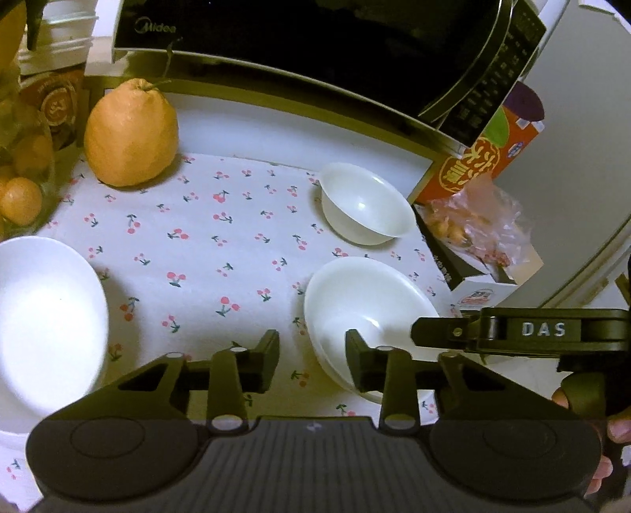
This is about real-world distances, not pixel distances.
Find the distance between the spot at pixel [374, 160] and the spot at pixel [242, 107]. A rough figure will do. about 18 centimetres
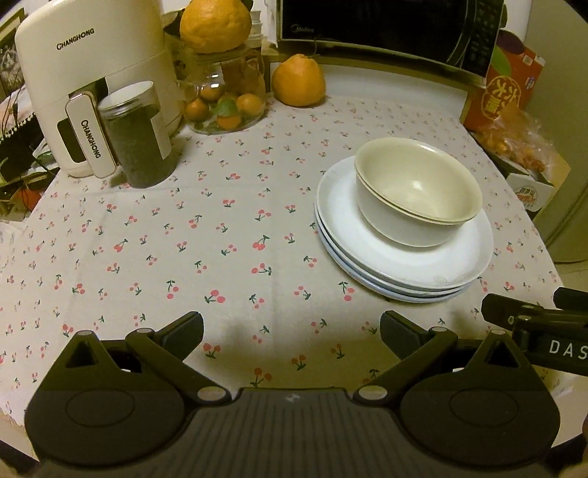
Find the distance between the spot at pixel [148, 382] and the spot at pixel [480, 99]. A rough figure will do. about 81 centimetres
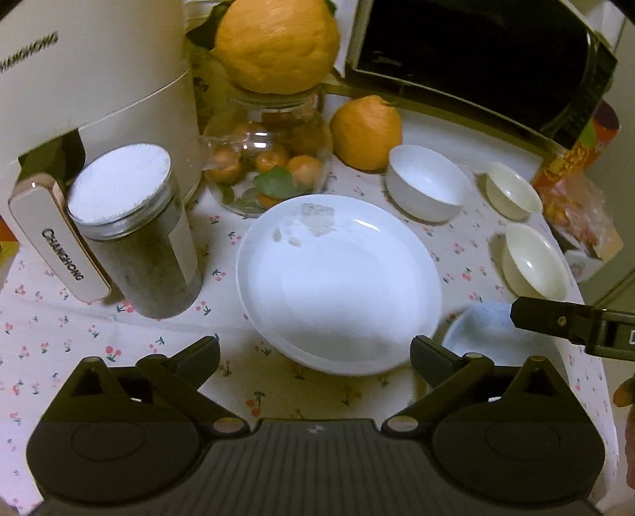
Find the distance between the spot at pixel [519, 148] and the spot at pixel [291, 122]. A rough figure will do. about 42 centimetres
